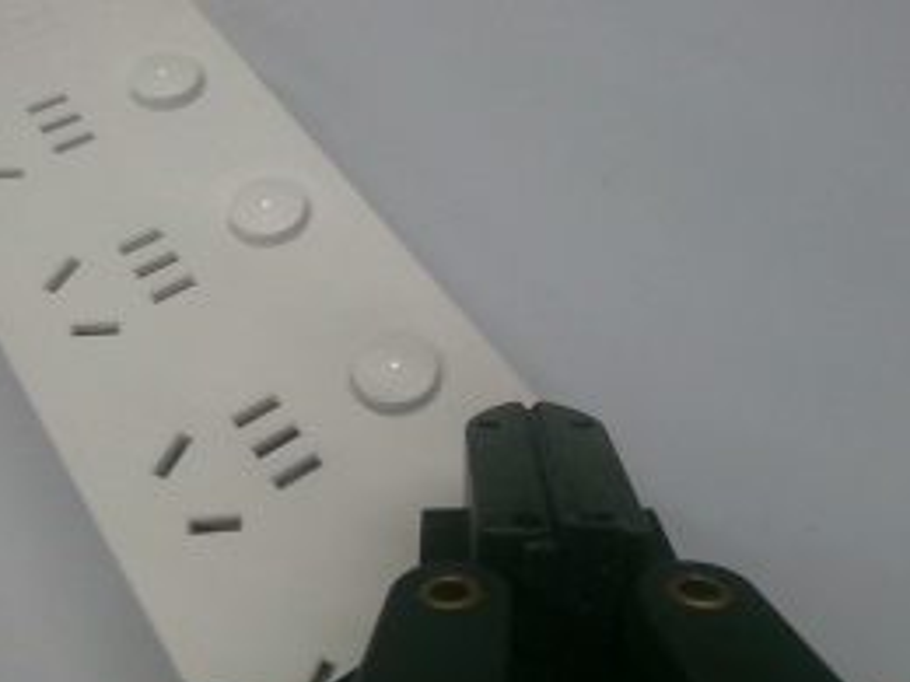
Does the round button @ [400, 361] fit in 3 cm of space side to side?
Yep
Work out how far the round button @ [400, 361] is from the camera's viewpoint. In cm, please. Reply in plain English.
Looking through the camera, the round button @ [400, 361] is about 12 cm away.
